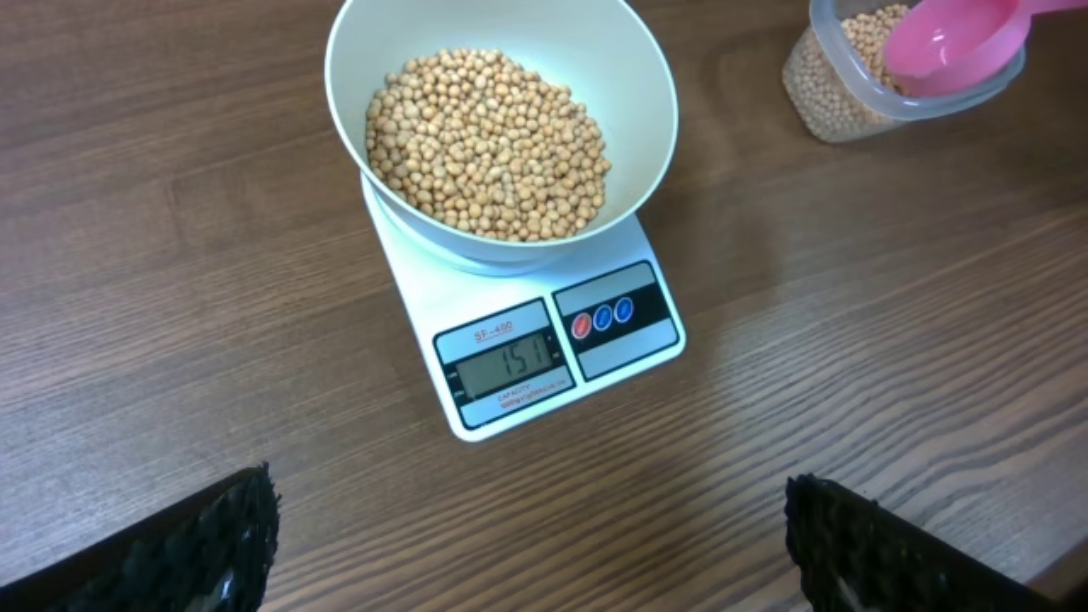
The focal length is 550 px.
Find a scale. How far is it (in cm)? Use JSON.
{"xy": [538, 334], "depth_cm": 31.6}
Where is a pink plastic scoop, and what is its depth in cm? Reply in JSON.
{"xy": [957, 36], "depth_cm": 35.3}
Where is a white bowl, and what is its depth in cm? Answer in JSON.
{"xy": [583, 41], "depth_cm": 31.3}
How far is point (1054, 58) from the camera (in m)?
0.524
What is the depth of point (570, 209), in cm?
29.9
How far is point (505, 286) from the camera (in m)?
0.315
